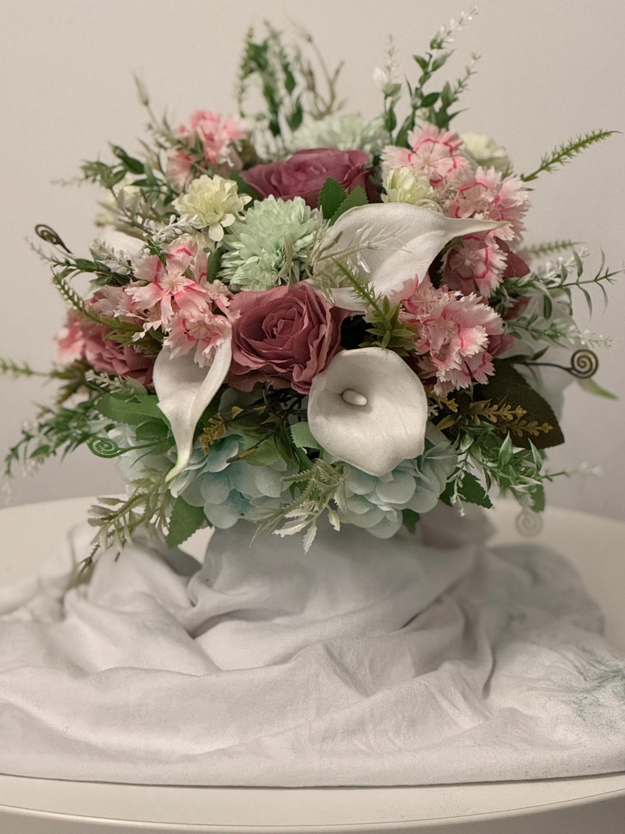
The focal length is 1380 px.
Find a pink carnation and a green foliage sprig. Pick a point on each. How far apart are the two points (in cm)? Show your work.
Pink carnation: at (451, 336), depth ≈ 86.9 cm
Green foliage sprig: at (440, 98), depth ≈ 103.8 cm
Offset in the image plane ≈ 18.9 cm
Depth offset = 103.8 - 86.9 = 16.9 cm
Straight-line distance = sqrt(offset in the image plane^2 + depth offset^2) = sqrt(18.9^2 + 16.9^2) = 25.4 cm
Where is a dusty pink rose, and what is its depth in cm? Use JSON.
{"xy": [309, 174], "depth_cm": 93.7}
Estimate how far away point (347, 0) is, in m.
1.280
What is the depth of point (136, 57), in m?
1.288
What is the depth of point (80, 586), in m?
1.073
